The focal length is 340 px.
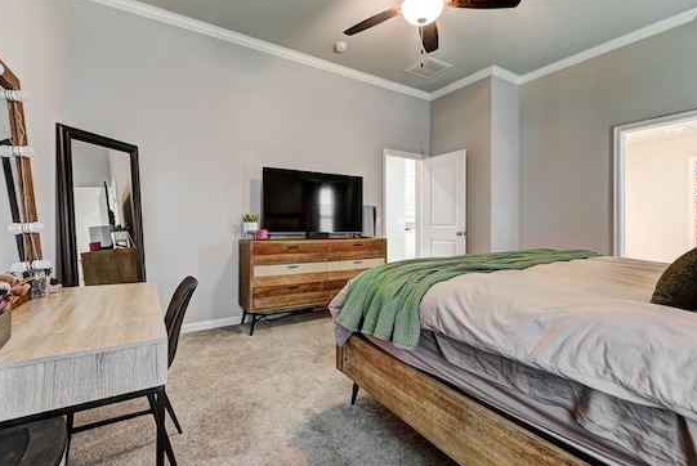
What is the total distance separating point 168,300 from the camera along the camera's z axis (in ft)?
10.9

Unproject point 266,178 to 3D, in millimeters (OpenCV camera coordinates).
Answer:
(-867, -583, 3680)

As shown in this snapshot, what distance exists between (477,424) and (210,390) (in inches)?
68.3

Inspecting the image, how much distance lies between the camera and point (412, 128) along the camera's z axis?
195 inches

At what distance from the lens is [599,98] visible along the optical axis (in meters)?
3.64

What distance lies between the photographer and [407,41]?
3.63m

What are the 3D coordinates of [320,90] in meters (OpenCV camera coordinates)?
(-0.33, -1.73, 4.16)

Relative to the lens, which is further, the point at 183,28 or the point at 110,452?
the point at 183,28

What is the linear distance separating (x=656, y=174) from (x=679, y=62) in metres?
2.95

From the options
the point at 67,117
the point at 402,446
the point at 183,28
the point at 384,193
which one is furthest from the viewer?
the point at 384,193

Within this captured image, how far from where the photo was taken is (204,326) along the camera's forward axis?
3.50m

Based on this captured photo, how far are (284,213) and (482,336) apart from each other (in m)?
2.94

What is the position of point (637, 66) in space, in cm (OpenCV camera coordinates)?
(296, -171, 335)

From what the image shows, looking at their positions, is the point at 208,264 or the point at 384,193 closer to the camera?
the point at 208,264

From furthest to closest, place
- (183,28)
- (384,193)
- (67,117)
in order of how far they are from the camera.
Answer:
(384,193)
(183,28)
(67,117)

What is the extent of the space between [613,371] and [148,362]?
1.24m

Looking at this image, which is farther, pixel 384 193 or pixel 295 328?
pixel 384 193

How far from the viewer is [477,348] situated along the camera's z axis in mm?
1191

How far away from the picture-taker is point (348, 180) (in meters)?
4.19

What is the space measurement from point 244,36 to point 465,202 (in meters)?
3.24

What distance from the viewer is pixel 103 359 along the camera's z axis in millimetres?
965

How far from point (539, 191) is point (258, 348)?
3746 mm

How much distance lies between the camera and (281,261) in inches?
134
